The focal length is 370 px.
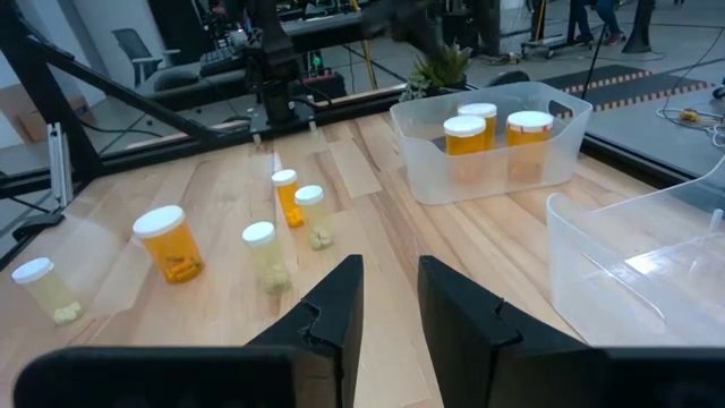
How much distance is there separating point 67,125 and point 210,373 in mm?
766

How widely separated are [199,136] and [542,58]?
4.649 meters

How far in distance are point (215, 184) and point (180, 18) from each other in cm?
405.0

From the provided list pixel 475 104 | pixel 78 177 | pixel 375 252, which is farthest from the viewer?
pixel 78 177

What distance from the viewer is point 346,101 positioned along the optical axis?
74.7cm

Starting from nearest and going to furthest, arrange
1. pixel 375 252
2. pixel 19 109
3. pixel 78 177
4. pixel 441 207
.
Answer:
pixel 375 252
pixel 441 207
pixel 78 177
pixel 19 109

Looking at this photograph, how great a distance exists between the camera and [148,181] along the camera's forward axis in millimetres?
605

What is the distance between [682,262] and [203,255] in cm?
43.0

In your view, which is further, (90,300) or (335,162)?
(335,162)

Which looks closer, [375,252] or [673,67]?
[375,252]

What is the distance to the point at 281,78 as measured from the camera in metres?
0.662

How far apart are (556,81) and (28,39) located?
12.856ft

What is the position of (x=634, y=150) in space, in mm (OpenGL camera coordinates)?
(300, 60, -395)

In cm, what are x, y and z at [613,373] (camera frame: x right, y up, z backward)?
(2.5, -1.7, -3.6)

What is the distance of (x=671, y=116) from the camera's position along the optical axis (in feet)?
8.143

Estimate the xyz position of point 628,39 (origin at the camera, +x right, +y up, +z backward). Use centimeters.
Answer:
(273.4, 169.2, -368.9)

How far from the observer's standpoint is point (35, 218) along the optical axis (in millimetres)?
526

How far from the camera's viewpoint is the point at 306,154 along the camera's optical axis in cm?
59.4

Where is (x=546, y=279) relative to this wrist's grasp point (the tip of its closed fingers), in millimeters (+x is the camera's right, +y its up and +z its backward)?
(132, -39, -168)

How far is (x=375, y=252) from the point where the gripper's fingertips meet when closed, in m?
0.240

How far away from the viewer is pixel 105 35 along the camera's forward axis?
427.8cm

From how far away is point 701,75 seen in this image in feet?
10.074

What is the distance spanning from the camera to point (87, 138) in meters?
0.631

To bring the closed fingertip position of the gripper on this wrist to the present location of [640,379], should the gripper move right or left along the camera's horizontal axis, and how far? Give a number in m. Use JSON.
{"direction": "right", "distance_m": 0.017}

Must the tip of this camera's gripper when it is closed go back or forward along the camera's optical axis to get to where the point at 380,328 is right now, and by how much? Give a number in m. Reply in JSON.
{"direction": "forward", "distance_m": 0.158}

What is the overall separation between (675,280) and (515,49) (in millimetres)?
4968

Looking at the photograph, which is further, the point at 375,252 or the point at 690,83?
the point at 690,83
